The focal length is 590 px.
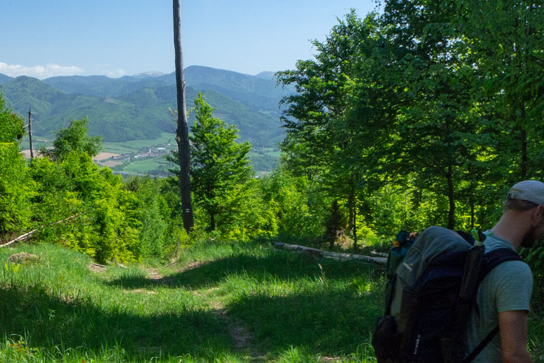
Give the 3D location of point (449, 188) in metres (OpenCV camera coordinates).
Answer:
(4.79, 0.30, 17.81)

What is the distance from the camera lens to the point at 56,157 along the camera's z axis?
1815 inches

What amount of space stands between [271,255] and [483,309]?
535 inches

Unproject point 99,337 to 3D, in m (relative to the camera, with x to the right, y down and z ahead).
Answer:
(-2.59, 2.35, 8.38)

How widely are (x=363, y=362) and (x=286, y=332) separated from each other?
1987 millimetres

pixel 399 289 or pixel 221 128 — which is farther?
pixel 221 128

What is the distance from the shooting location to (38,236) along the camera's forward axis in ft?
80.7

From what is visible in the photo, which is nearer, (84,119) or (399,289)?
(399,289)

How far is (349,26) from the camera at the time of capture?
2885cm

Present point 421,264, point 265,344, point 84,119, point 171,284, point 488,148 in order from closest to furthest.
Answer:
point 421,264
point 265,344
point 488,148
point 171,284
point 84,119

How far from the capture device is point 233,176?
36.1 meters

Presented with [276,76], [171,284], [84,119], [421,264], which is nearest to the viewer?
[421,264]

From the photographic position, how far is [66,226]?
92.7 ft

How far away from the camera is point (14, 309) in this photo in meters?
9.00

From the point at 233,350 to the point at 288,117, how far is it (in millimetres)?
25143

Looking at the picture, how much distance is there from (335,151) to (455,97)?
445 centimetres

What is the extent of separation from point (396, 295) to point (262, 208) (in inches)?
1670

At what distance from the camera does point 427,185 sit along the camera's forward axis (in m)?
18.2

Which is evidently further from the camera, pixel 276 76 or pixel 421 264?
pixel 276 76

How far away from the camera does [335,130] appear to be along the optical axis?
20.6 m

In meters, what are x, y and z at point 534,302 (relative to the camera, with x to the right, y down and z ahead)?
(4.14, 2.01, 10.37)

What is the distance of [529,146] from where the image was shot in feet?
37.1

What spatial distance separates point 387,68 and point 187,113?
10189 millimetres
